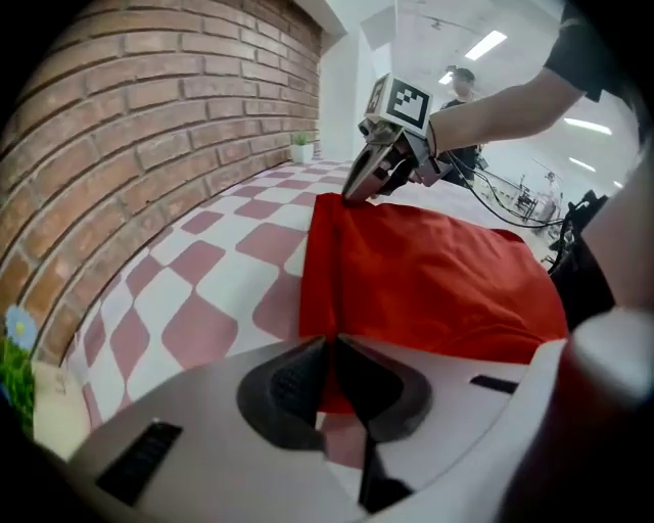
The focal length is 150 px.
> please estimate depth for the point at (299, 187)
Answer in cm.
34.4
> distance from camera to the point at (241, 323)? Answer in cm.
12.4
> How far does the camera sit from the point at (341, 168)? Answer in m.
0.490
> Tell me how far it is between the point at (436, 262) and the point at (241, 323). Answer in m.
0.217
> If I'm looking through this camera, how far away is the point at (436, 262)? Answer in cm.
16.0
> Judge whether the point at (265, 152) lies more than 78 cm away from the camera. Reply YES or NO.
NO
